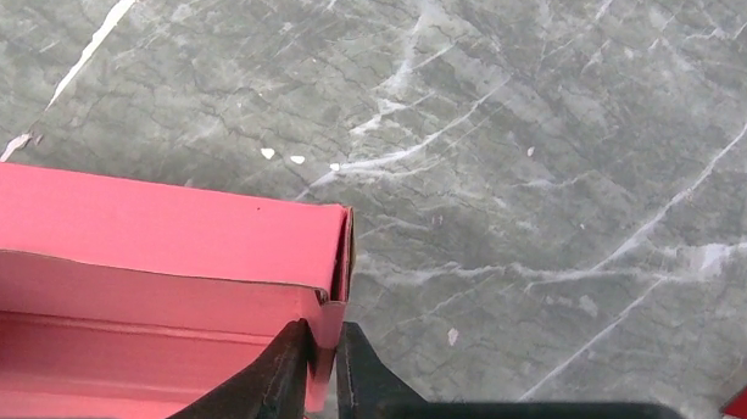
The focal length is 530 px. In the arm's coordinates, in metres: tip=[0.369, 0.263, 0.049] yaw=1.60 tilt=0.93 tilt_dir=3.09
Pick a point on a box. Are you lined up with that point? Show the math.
Box: pixel (81, 294)
Where the gripper would land if it went straight down: (316, 326)
Error right in the picture ≈ -0.069 m
Error up in the picture ≈ 0.011 m
Picture right, in the arm's axes = (cos(yaw), sin(yaw)) = (cos(1.60), sin(1.60)) = (-0.029, 1.000)
Picture up, in the arm's axes = (-sin(yaw), cos(yaw)) = (-1.000, -0.029)
Move = error right × picture right + error up × picture up = -0.069 × (-0.029, 1.000) + 0.011 × (-1.000, -0.029) = (-0.009, -0.069) m
Target = tip + move = (0.369, 0.263) + (-0.009, -0.069) = (0.360, 0.194) m
Distance to move = √((-0.009)² + (-0.069)²) = 0.070 m
Lined up (within 0.02 m)? 0.070 ≥ 0.02, so no
